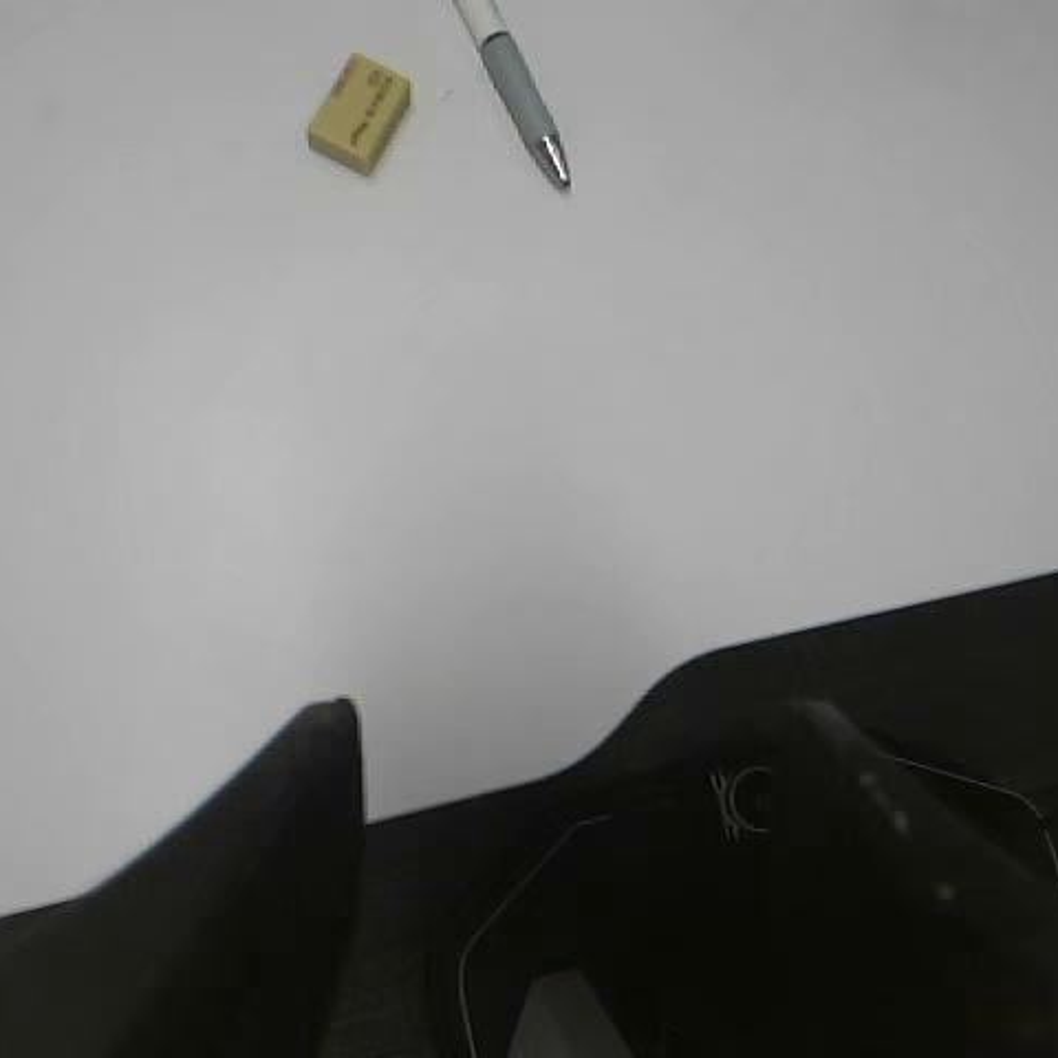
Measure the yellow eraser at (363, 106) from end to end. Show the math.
Real size ≈ 3.4 cm
Edges: (335, 158), (386, 67)
Size in the image = √((386 − 335)² + (158 − 67)²) = 104 px
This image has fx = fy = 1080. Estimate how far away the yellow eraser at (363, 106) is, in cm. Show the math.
Depth = focal length × real size / size in the image = 1080 × 3.4 / 104 = 35.3 cm
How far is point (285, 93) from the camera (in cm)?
35.2
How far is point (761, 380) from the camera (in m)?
0.351
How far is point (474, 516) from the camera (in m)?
0.329
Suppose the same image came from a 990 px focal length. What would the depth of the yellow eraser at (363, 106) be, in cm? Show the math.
Depth = focal length × real size / size in the image = 990 × 3.4 / 104 = 32.4 cm
